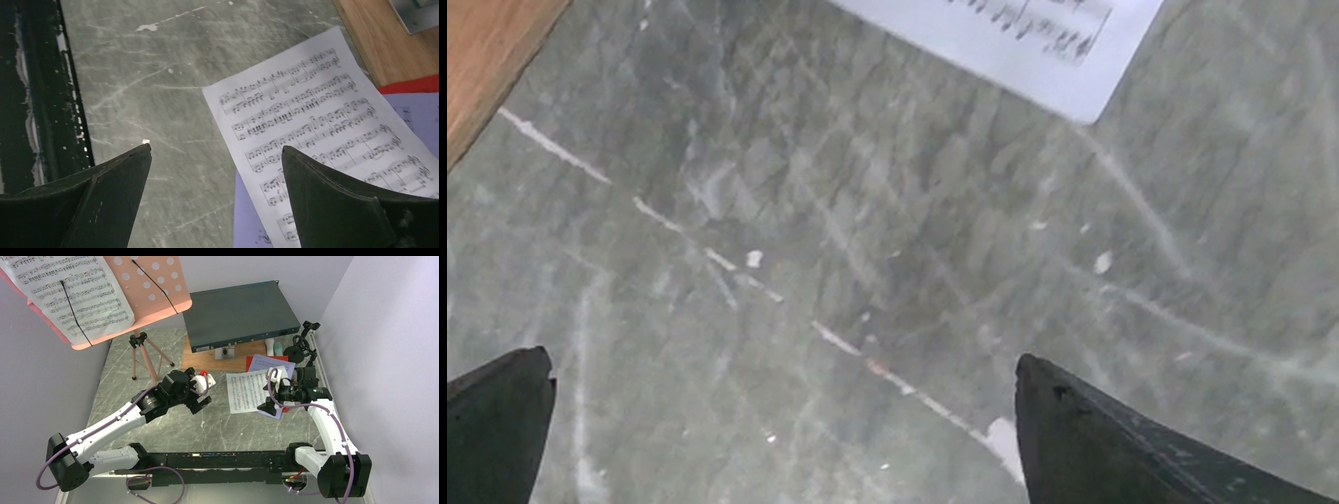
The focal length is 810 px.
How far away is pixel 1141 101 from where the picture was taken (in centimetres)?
33.5

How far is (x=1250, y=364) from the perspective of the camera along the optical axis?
0.32m

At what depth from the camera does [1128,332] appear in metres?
0.32

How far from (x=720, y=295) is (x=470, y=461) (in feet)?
0.77

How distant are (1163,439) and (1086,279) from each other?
227mm

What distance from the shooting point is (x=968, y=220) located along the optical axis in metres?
0.34

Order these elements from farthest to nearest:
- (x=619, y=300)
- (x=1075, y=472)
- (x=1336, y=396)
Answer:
(x=619, y=300) > (x=1336, y=396) > (x=1075, y=472)

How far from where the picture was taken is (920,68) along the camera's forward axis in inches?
13.63

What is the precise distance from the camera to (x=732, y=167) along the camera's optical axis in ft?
1.14

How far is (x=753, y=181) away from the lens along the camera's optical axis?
34.7 cm

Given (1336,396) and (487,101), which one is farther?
(487,101)

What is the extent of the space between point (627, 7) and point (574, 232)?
0.354 ft

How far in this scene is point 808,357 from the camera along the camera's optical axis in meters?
0.33

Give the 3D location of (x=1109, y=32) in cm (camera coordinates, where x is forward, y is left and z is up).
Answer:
(33.9, -8.7, 8.9)

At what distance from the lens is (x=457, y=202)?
36.1 cm

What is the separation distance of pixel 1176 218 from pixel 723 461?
208 mm

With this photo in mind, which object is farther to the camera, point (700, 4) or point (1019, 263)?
point (700, 4)

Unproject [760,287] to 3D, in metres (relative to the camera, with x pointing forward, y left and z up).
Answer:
(0.340, 0.057, -0.015)

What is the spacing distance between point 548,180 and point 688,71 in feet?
0.27

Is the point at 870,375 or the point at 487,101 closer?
the point at 870,375

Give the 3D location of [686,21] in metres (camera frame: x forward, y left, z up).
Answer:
(0.360, 0.094, 0.105)

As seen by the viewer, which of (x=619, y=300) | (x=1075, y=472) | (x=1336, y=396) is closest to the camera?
(x=1075, y=472)

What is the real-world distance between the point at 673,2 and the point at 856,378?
0.620 feet
